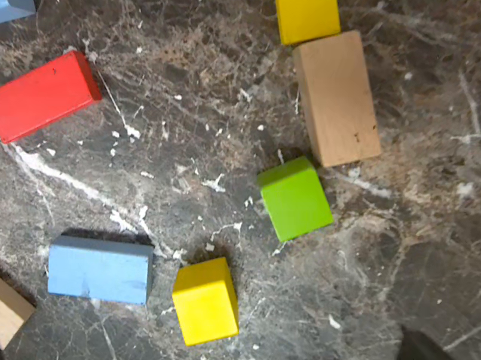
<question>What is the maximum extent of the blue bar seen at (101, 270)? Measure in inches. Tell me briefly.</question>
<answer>About 2.4 inches, I think.</answer>
